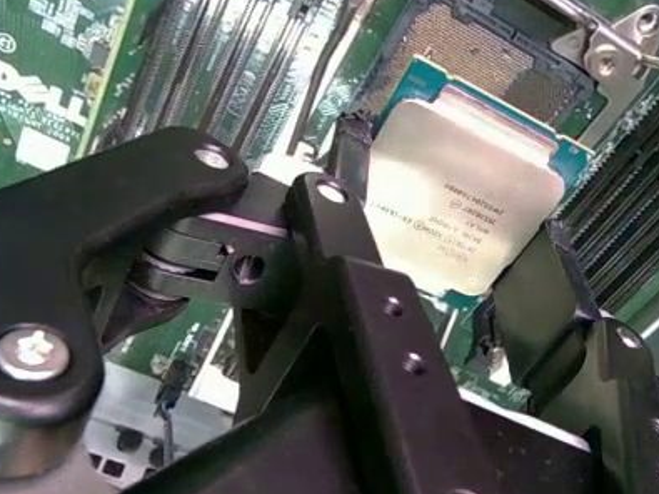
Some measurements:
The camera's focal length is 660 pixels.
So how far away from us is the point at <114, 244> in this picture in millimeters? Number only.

88

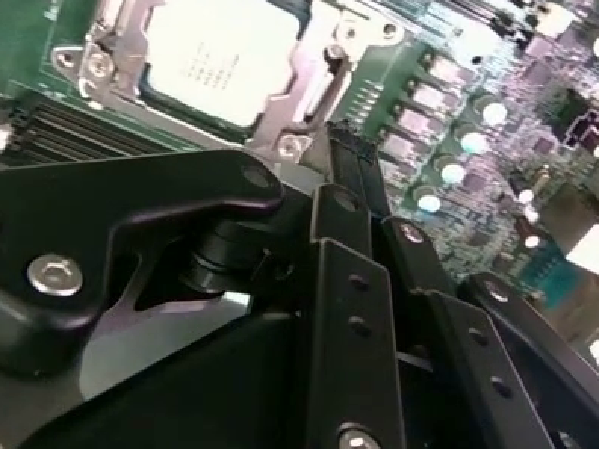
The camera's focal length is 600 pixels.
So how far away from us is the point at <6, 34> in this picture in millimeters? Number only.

195

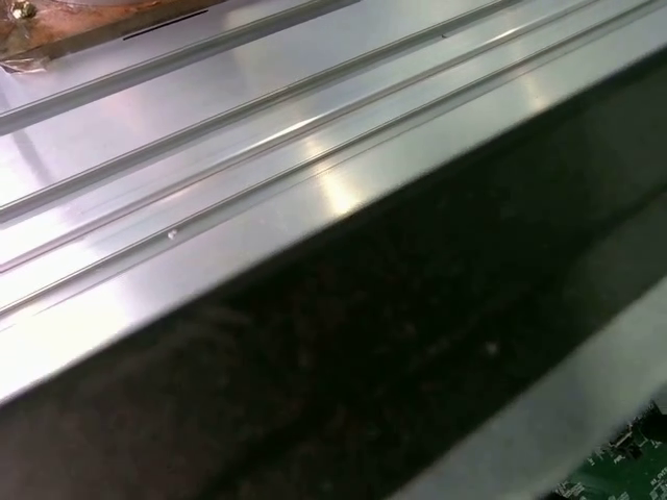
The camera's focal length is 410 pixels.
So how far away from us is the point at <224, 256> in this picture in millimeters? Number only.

191

